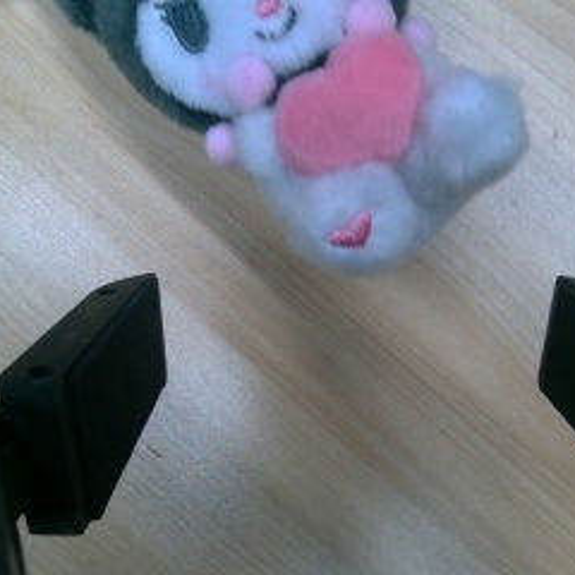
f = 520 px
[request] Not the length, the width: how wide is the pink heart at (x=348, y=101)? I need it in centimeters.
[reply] 2.7 cm
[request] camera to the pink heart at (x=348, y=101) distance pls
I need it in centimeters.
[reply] 9.5 cm
